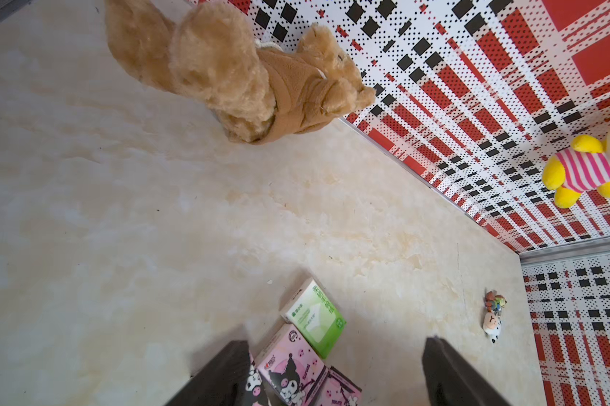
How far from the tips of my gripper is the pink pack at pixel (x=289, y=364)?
20.4 centimetres
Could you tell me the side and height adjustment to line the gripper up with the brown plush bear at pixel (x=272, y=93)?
6.7 centimetres to the left, 7.8 centimetres up
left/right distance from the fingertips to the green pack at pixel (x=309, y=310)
3.1 centimetres to the left
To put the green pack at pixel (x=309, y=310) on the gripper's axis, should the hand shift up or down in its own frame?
Down
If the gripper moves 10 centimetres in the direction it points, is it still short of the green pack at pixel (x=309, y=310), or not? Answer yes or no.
Yes
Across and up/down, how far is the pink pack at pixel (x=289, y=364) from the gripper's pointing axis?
4.9 centimetres to the left, 16.8 centimetres down
